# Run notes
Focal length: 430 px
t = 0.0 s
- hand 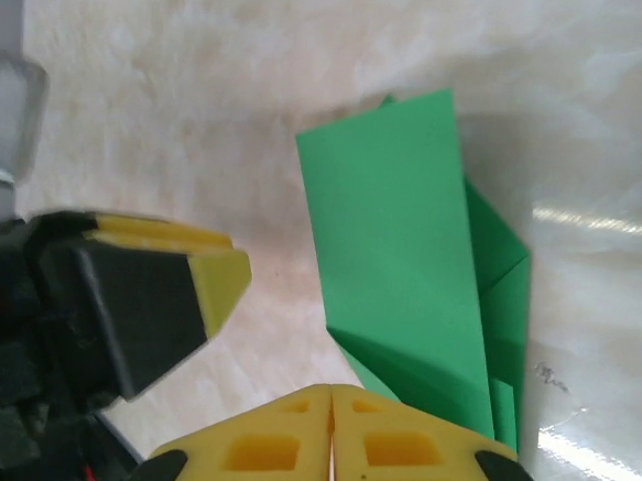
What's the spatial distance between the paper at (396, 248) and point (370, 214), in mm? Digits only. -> 18
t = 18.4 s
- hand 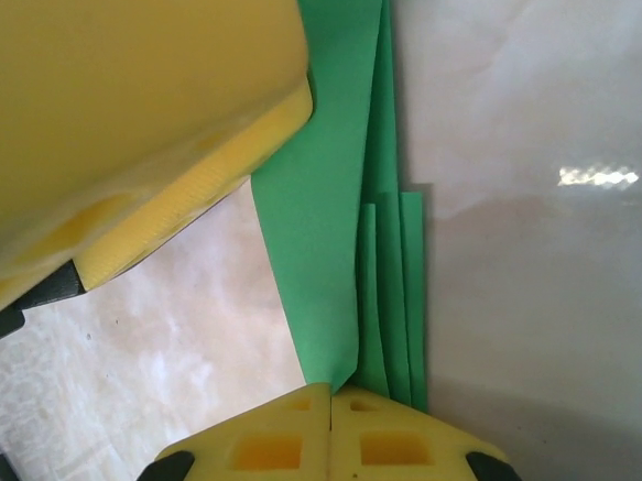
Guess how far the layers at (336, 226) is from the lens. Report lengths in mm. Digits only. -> 82
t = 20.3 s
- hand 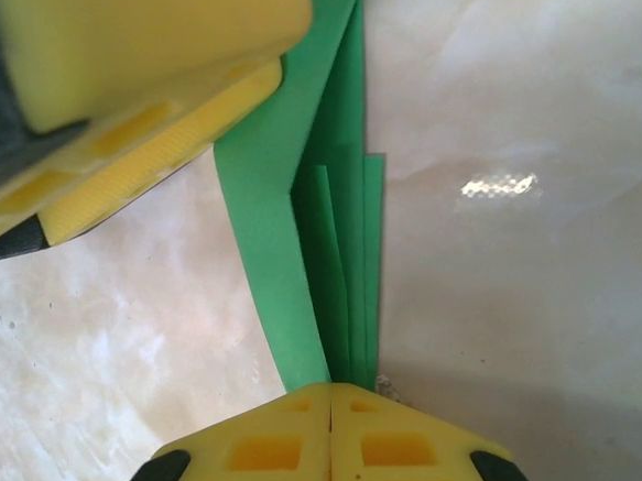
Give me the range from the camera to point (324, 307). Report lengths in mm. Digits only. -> 96
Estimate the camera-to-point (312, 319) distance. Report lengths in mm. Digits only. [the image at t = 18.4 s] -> 90
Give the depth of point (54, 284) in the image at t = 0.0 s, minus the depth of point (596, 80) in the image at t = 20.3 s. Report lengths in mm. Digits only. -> 69
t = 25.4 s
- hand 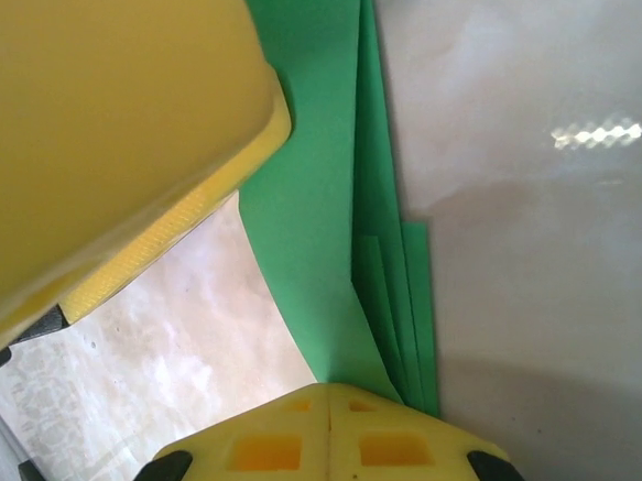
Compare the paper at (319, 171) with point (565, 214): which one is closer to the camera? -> point (565, 214)
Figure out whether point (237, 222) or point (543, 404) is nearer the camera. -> point (543, 404)
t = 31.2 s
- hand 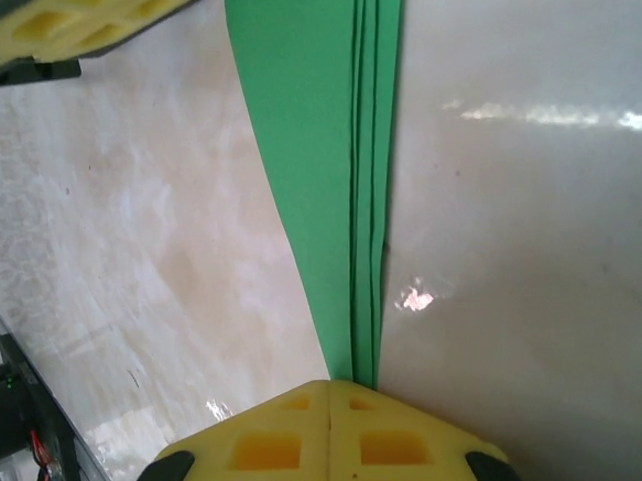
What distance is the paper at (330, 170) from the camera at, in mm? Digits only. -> 80
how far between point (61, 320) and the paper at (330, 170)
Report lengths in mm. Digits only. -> 253
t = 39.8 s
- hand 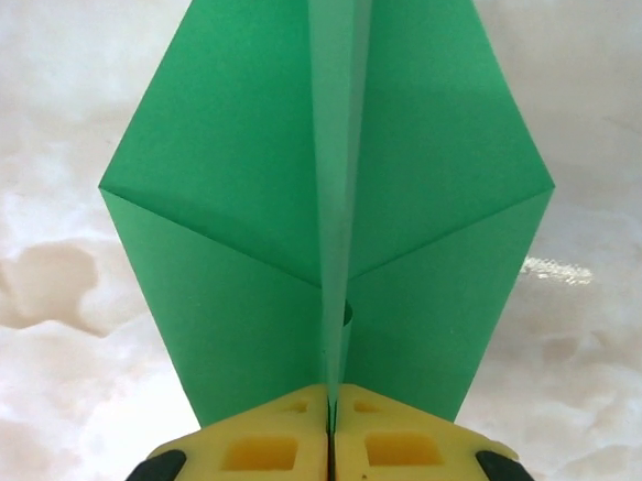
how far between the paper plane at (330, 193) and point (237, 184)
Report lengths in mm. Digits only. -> 20
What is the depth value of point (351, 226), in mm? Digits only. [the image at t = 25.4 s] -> 78
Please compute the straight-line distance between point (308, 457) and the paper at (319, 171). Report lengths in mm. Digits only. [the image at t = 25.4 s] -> 47
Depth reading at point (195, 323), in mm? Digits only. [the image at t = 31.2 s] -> 137
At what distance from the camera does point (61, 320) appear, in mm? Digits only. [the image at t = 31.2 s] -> 265
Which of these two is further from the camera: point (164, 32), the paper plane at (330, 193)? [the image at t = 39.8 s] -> point (164, 32)
